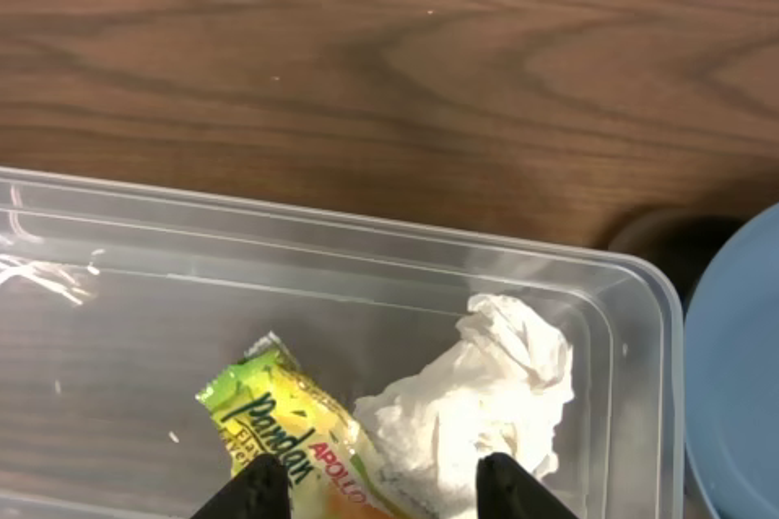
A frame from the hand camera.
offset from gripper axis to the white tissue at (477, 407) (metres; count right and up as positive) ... [+0.039, -0.058]
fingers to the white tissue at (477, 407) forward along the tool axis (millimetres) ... 96
